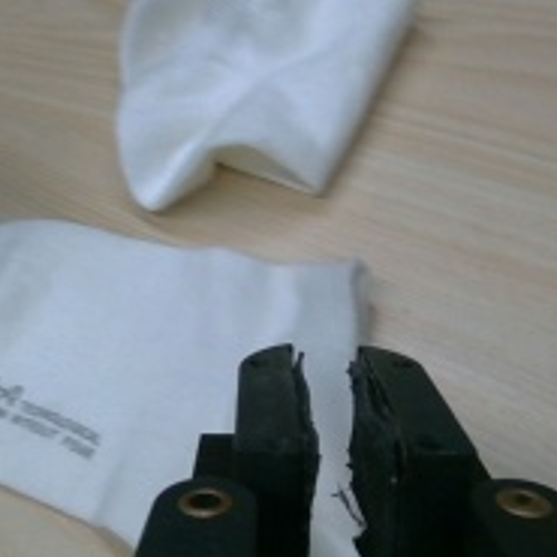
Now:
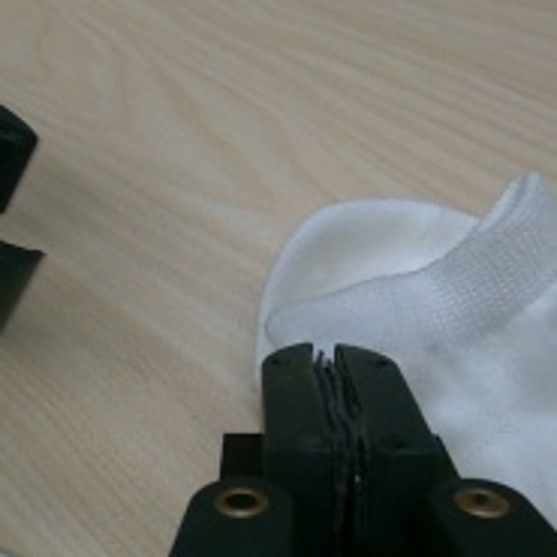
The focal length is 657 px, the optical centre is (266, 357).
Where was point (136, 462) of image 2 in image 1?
[58, 171]
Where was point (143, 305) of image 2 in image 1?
[57, 96]
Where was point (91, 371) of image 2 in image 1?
[28, 137]
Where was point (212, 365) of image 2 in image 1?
[101, 112]
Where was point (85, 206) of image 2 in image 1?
[17, 57]
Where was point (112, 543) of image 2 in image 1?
[47, 211]
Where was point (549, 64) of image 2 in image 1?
out of view
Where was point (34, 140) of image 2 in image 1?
moved
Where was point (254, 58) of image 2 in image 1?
out of view
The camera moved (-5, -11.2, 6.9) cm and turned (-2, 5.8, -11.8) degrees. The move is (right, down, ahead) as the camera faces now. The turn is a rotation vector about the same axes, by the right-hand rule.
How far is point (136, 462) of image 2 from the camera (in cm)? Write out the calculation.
In image 1: (58, 171)
Lens distortion: small
Corrected for the turn = (58, 171) rotated by (2, -5.8, 11.8) degrees = (27, 91)
Disparity in y = 91 − 462 = -371 px
Pixels from centre = 91 − 357 = -266 px
Depth = (focal length × move down − pixels from centre × move ahead) ÷ disparity = (657 × (-11.2) − (-266) × 6.9) ÷ (-371) = (-7358.4 − (-1835.4)) ÷ (-371) = -5523 ÷ (-371) = 14.9 cm
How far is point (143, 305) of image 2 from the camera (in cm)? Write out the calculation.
In image 1: (57, 96)
Lens distortion: small
Corrected for the turn = (57, 96) rotated by (2, -5.8, 11.8) degrees = (42, 13)
Disparity in y = 13 − 305 = -292 px
Pixels from centre = 13 − 357 = -344 px
Depth = (focal length × move down − pixels from centre × move ahead) ÷ disparity = (657 × (-11.2) − (-344) × 6.9) ÷ (-292) = (-7358.4 − (-2373.6)) ÷ (-292) = -4984.8 ÷ (-292) = 17.1 cm
